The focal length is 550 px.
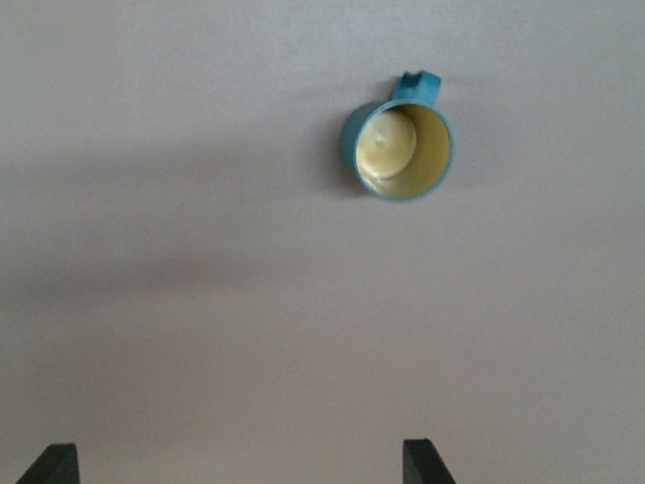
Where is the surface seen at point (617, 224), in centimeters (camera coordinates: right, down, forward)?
(30.2, -1.8, 58.9)

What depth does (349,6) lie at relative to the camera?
19.82 inches

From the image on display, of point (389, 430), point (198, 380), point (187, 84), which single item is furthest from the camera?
point (389, 430)

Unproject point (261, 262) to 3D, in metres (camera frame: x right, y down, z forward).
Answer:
(-0.063, 0.021, 0.563)

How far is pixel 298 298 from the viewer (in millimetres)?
577

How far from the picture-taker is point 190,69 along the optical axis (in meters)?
0.504

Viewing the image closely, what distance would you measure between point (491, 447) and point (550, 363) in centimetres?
12.1

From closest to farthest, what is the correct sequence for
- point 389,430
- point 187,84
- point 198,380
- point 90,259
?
point 187,84 → point 90,259 → point 198,380 → point 389,430

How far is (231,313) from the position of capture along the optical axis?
575 millimetres

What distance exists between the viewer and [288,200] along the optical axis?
547 mm

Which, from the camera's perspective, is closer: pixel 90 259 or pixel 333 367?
pixel 90 259

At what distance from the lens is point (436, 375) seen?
61.8 centimetres

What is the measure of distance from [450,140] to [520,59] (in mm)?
130

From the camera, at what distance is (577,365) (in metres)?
0.631

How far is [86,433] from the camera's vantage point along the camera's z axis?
59.8 centimetres

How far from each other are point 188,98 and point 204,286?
189 millimetres

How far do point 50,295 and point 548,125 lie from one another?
1.734ft

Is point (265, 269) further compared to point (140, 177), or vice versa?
point (265, 269)

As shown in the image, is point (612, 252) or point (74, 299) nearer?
point (74, 299)

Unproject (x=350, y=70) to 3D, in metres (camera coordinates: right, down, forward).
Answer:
(0.026, -0.160, 0.519)

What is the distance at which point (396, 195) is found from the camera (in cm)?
50.7

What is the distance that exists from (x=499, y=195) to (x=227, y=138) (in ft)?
0.907

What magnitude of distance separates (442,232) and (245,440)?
31.8 centimetres
